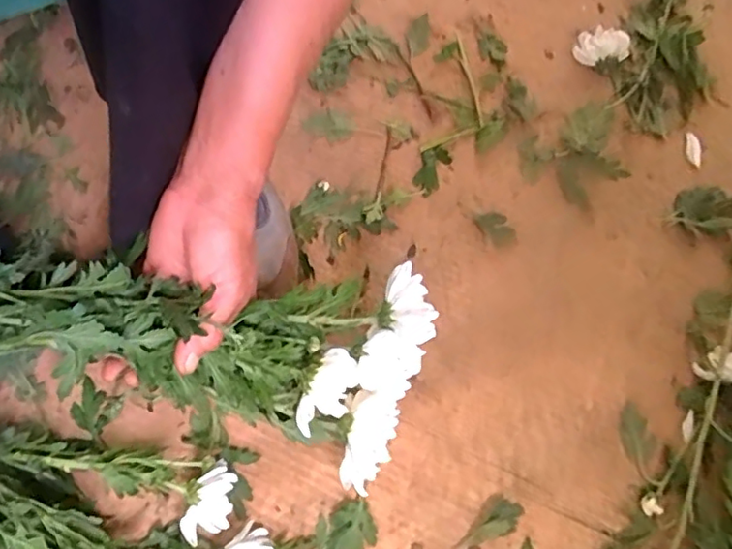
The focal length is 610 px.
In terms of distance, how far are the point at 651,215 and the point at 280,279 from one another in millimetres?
335

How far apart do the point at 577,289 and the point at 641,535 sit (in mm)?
189

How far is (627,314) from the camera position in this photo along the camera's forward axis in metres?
0.52

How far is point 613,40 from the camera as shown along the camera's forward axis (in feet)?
1.99

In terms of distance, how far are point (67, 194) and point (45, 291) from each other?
146mm

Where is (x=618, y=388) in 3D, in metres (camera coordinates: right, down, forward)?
(0.192, 0.090, 0.497)

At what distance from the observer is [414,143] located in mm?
558

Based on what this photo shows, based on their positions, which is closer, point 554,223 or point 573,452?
point 573,452

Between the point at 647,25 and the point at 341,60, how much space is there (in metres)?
0.31

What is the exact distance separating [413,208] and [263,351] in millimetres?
208

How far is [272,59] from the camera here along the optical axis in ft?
1.10

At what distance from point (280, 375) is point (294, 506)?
11.1 centimetres

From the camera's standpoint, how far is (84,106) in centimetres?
52.3

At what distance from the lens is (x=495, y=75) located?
60.4cm

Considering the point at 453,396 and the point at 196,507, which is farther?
the point at 453,396

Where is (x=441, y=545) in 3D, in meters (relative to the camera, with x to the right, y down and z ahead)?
(0.050, 0.191, 0.434)

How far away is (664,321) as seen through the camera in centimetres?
52.6

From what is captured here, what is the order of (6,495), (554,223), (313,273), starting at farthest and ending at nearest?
(554,223), (313,273), (6,495)

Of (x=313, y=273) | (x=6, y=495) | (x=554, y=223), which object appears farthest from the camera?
(x=554, y=223)

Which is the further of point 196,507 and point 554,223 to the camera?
point 554,223

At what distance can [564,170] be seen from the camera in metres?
0.57

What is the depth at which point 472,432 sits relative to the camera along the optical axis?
1.528 ft

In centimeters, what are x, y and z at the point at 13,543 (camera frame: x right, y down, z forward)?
(-21.6, 16.4, 34.6)
